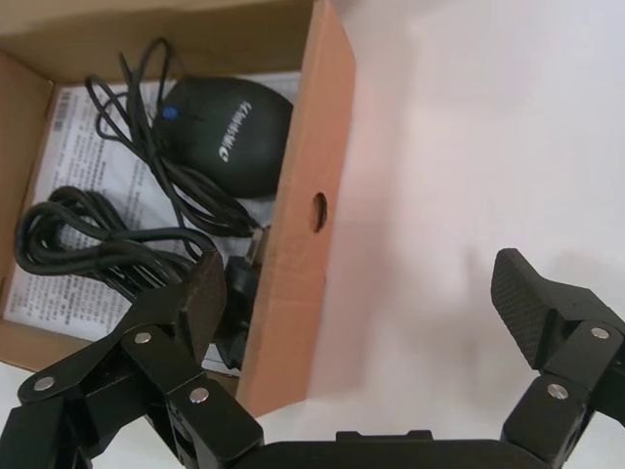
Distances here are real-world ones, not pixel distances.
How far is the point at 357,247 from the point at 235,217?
61 millimetres

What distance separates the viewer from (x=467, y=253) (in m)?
0.186

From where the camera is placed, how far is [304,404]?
206 millimetres

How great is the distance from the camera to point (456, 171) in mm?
192

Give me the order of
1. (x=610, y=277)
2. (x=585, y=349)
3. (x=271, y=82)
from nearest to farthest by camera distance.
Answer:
(x=585, y=349) < (x=610, y=277) < (x=271, y=82)

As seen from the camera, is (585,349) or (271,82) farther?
(271,82)

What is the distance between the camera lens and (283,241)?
0.165m

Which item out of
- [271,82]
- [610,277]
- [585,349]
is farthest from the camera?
[271,82]

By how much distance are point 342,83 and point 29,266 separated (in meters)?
0.206

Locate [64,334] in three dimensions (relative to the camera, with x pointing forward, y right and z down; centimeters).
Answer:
(26.4, -14.9, 6.1)

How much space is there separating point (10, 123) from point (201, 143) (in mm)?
164

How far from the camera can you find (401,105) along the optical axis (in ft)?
0.678

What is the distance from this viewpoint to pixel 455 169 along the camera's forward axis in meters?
0.193

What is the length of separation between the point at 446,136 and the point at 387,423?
0.442 ft

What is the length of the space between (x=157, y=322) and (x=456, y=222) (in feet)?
0.440

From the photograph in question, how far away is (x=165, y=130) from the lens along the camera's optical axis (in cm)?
21.9

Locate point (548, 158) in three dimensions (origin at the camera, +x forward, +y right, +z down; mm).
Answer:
(177, 101, -33)

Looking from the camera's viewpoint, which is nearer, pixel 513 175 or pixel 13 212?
pixel 513 175

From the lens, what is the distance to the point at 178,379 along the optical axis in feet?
0.286

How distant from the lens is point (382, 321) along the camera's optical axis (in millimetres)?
197

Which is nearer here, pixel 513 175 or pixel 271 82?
pixel 513 175

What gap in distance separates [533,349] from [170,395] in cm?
9.6

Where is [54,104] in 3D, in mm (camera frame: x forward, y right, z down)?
(301, -177, -90)
